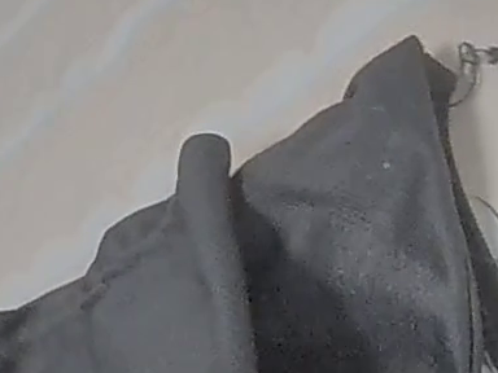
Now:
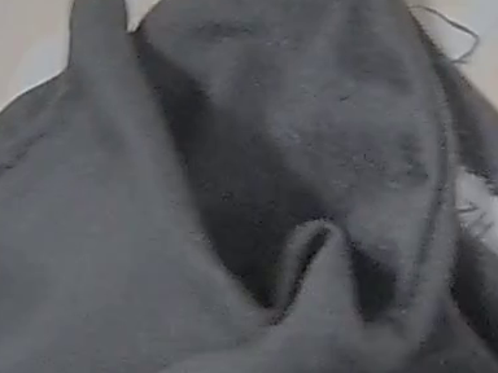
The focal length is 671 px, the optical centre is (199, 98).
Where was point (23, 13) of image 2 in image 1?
[148, 124]
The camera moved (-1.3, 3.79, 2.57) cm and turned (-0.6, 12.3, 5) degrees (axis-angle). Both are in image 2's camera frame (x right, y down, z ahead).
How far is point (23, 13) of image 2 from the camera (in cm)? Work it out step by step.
Match in image 1: (148, 124)
Lens distortion: small
Without the rotation = (148, 124) rotated by (0.6, -12.3, -5) degrees = (1, 129)
Disparity in y = 129 - 13 = 116 px
Pixels from centre = 129 - 98 = 31 px
Depth = (focal length × move down - pixels from centre × move ahead) / disparity = (671 × 3.79 - 31 × 2.57) / 116 = (2543.09 - 79.67) / 116 = 2463.42 / 116 = 21.2 cm
